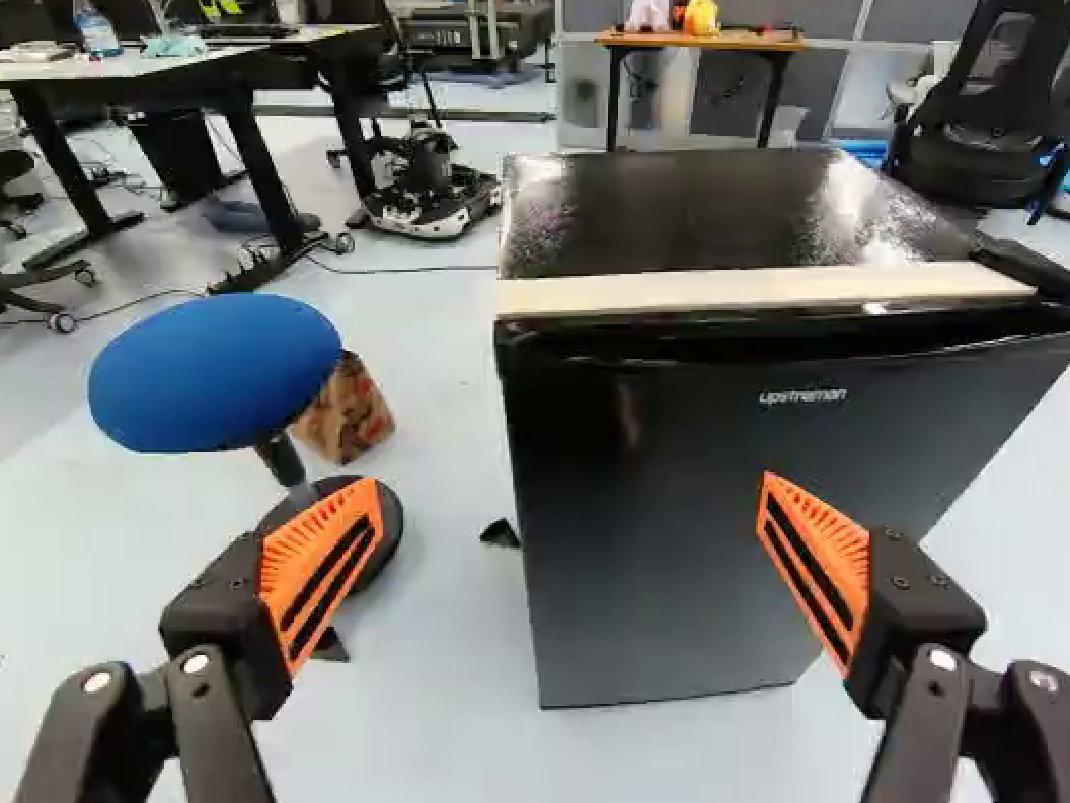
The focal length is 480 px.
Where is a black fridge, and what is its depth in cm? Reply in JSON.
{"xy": [748, 465], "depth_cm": 42.5}
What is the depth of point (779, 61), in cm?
247.1
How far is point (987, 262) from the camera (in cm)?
40.4
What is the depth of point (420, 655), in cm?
87.7
